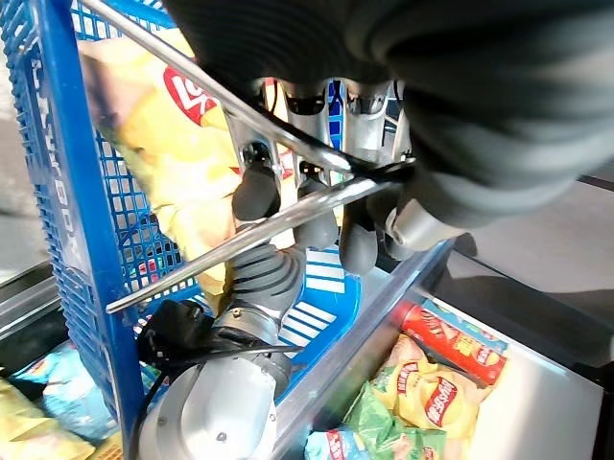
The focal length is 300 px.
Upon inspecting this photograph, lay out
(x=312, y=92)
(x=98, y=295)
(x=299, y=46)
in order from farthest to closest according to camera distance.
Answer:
1. (x=98, y=295)
2. (x=312, y=92)
3. (x=299, y=46)

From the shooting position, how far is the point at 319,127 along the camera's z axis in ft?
0.41

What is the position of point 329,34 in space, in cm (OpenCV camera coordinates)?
(0.3, -4.3, 6.2)

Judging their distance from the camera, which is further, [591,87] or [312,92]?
[312,92]

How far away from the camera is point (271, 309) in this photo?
0.24 metres

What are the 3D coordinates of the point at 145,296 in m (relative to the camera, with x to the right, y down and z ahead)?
(-0.092, 0.027, 0.165)

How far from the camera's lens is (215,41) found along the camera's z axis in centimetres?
7.1

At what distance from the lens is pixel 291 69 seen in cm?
7.6

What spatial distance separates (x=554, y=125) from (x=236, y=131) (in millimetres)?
97

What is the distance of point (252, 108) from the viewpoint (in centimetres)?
8.9

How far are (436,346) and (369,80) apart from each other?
593 mm

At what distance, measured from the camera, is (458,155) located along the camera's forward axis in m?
0.06

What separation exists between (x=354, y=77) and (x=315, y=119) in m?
0.04

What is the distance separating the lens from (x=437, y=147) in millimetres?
62

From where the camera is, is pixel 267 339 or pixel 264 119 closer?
pixel 264 119

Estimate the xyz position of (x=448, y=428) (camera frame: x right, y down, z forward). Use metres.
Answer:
(0.221, 0.299, 0.496)

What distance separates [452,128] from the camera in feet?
0.18

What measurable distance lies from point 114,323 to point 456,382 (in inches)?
21.72

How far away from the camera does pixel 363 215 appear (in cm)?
13.2

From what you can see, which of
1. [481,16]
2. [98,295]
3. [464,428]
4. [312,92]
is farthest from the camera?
[464,428]

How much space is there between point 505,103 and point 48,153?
0.732 ft

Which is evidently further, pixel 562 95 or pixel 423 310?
pixel 423 310
